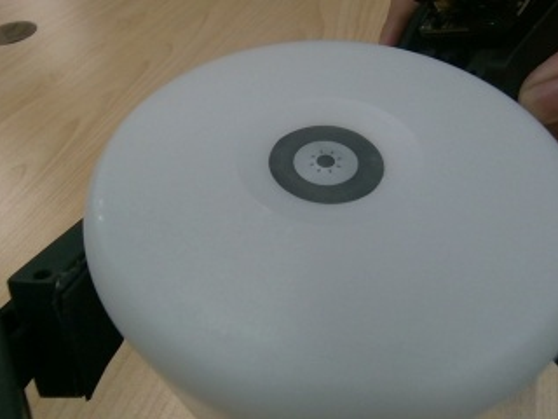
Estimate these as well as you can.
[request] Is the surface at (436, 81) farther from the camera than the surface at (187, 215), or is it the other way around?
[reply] surface at (436, 81)
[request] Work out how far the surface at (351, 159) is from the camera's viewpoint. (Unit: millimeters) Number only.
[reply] 69
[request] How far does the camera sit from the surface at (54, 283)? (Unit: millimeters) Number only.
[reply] 67
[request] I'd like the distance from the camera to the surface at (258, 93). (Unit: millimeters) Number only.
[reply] 81
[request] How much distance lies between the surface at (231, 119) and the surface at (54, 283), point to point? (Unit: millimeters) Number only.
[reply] 45
